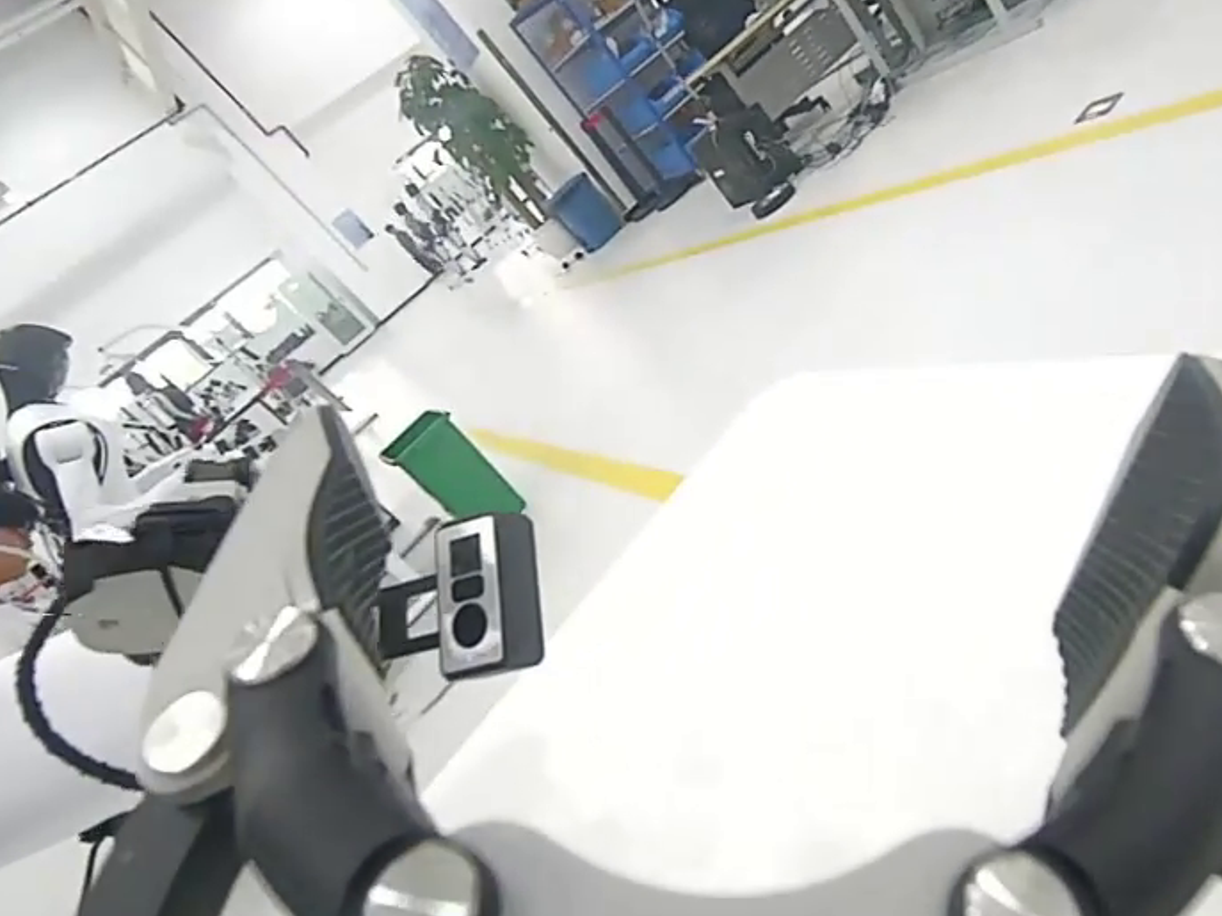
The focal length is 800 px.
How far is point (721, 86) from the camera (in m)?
4.324
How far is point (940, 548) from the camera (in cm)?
44.2
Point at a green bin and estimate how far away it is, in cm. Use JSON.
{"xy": [427, 450], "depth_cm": 275.6}
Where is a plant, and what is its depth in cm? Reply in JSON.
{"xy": [443, 104], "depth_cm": 581.5}
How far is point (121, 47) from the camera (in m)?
6.180
